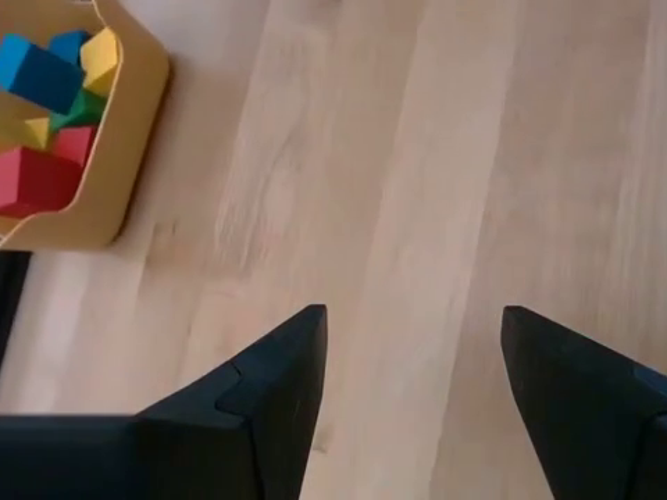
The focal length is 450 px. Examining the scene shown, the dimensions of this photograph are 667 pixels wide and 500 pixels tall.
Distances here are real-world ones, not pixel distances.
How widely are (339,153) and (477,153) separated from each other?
6.6 centimetres

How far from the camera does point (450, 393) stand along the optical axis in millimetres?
171

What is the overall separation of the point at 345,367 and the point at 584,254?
107mm

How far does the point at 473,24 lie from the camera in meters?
0.192

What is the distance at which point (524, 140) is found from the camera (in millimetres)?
173

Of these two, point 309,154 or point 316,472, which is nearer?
point 316,472

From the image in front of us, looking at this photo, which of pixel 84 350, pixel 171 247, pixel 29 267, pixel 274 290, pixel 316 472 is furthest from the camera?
pixel 29 267

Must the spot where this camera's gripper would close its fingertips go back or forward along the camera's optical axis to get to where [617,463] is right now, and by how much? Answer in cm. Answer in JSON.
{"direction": "back", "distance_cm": 4.7}

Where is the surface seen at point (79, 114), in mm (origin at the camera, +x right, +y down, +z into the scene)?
(-144, -77, 269)

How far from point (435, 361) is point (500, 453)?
0.132 feet

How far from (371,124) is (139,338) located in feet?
0.570

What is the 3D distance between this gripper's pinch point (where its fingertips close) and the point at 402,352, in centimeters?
8.0

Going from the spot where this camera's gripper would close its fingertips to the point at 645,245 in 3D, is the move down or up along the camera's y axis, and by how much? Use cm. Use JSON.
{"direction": "up", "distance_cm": 2.2}

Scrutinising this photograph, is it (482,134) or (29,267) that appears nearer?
(482,134)

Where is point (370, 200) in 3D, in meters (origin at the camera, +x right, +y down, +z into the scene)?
(0.017, -0.022, 0.203)

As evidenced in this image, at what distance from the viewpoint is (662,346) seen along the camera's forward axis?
0.139 m

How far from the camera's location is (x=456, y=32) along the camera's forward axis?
0.196 m

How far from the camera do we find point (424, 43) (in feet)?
0.666

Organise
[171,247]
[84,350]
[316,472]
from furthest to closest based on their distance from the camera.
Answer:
1. [84,350]
2. [171,247]
3. [316,472]

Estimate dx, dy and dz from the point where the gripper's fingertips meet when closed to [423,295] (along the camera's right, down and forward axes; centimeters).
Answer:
(1.7, -0.1, 7.6)

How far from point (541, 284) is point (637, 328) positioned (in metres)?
0.034

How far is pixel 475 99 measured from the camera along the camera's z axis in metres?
0.186

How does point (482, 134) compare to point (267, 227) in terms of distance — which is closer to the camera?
point (482, 134)

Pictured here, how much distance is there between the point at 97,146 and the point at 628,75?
24.9 cm

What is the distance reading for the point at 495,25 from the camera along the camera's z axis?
18.7cm

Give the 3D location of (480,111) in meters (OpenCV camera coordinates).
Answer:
(0.062, -0.058, 0.184)

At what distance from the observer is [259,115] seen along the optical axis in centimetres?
24.5
